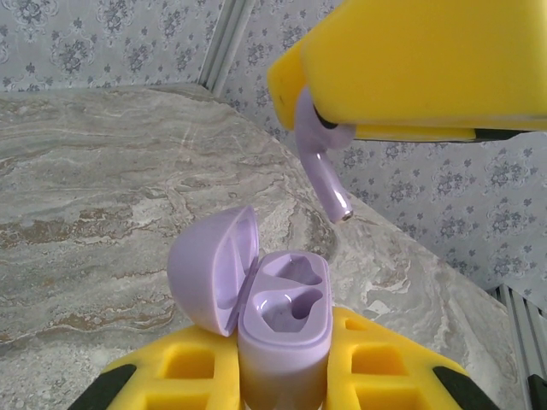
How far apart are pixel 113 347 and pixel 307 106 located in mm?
249

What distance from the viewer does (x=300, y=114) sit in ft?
0.231

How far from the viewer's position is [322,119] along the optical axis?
0.219 feet

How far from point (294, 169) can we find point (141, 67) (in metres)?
0.326

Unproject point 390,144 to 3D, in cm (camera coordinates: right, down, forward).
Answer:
(21.4, -11.6, 63.7)

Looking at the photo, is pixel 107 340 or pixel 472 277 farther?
pixel 472 277

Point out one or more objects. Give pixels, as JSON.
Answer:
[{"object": "lavender charging case", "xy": [286, 329]}]

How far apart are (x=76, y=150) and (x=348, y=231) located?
379mm

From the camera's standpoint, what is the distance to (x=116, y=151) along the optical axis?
413mm

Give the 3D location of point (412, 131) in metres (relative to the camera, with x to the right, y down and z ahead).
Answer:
(0.037, -0.020, 0.091)

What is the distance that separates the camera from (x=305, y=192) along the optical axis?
546 millimetres

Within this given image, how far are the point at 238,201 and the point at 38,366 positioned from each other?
0.277 m

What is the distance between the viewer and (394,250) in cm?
53.3

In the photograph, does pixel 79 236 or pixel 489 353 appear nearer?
pixel 79 236

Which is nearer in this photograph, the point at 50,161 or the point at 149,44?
the point at 50,161

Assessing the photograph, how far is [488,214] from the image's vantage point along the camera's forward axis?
59.8 centimetres

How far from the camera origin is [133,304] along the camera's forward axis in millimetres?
274

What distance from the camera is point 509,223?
58.8cm
